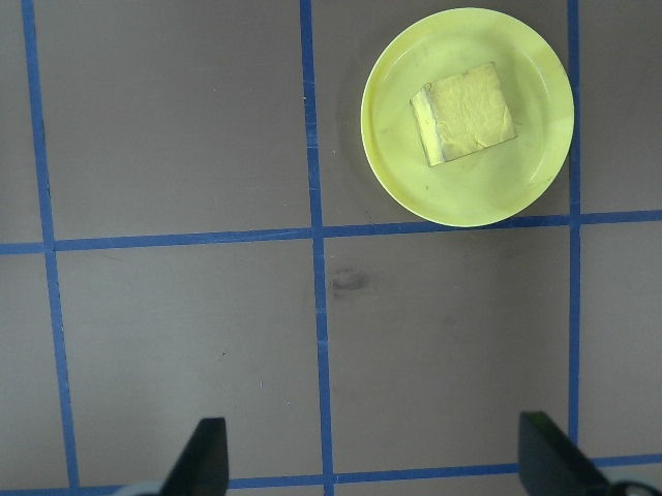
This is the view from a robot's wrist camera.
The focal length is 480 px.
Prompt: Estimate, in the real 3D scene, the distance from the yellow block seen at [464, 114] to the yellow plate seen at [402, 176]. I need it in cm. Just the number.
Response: 8.2

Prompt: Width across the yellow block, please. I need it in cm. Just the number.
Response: 7.6

